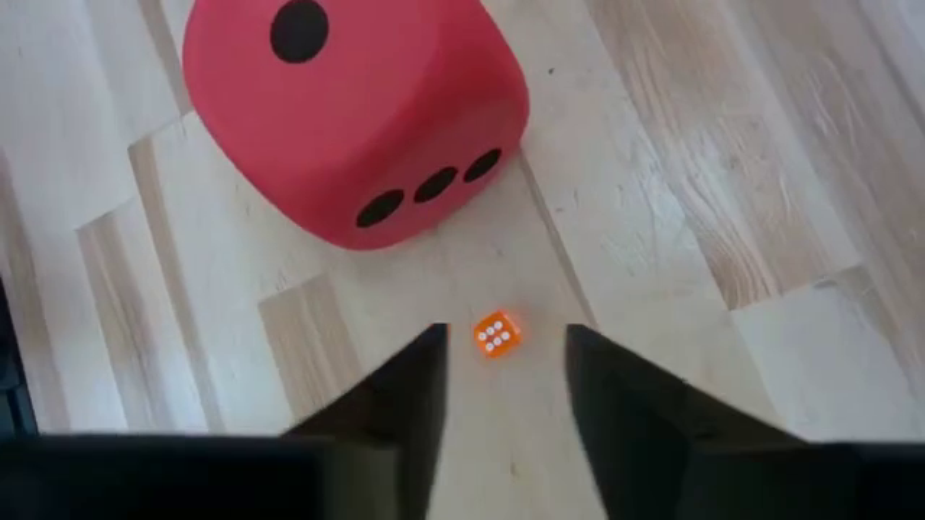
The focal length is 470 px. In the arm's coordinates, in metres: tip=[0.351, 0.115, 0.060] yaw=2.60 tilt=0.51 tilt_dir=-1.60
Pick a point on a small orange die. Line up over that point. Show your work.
Small orange die: at (496, 331)
Spot straight below the gripper: (540, 325)
Offset right in the image: about -0.016 m
Offset up in the image: about -0.002 m
Image right, in the arm's axes = (cos(yaw), sin(yaw)) = (cos(2.60), sin(2.60)) = (-0.857, 0.516)
Image up, in the arm's axes = (-sin(yaw), cos(yaw)) = (-0.516, -0.857)
Move = offset right * image right + offset up * image up = -0.016 * (-0.857, 0.516) + (-0.002) * (-0.516, -0.857) = (0.015, -0.007) m
New position = tip + move = (0.351, 0.115) + (0.015, -0.007) = (0.366, 0.108) m
Length of the move = sqrt(0.015^2 + (-0.007)^2) = 0.017 m
Already lined up (within 0.02 m)? 0.017 < 0.02, so yes
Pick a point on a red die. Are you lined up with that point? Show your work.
Red die: at (357, 94)
Spot straight below the gripper: (540, 325)
Offset right in the image: about -0.036 m
Offset up in the image: about 0.060 m
Image right, in the arm's axes = (cos(yaw), sin(yaw)) = (cos(2.60), sin(2.60)) = (-0.857, 0.516)
Image up, in the arm's axes = (-sin(yaw), cos(yaw)) = (-0.516, -0.857)
Move = offset right * image right + offset up * image up = -0.036 * (-0.857, 0.516) + 0.060 * (-0.516, -0.857) = (0.000, -0.070) m
New position = tip + move = (0.351, 0.115) + (0.000, -0.070) = (0.351, 0.045) m
Length of the move = sqrt(0.000^2 + (-0.070)^2) = 0.070 m
Lined up (within 0.02 m)? 0.070 >= 0.02, so no
